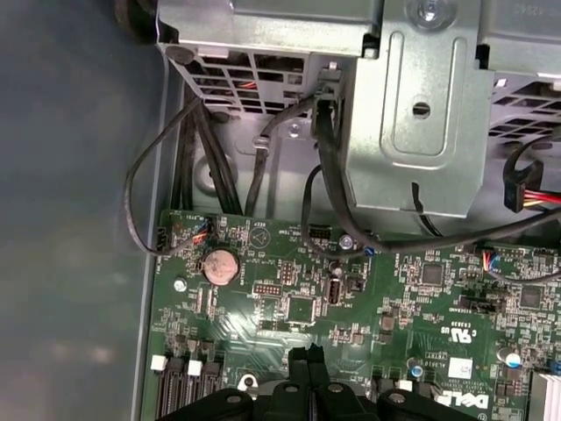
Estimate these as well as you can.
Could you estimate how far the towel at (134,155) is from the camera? I can't see the towel here.
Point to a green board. (368,307)
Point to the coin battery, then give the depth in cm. (220,264), 19.9cm
